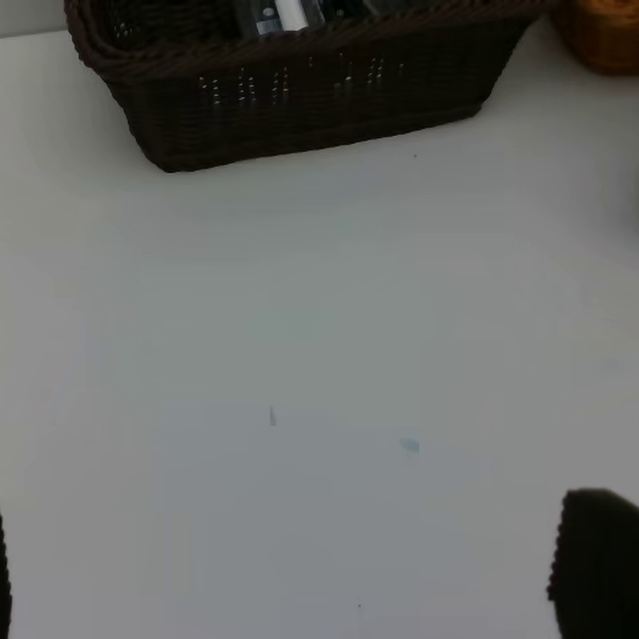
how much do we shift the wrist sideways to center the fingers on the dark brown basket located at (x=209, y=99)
1.1 in to the left
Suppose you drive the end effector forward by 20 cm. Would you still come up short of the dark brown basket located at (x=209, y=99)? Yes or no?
yes
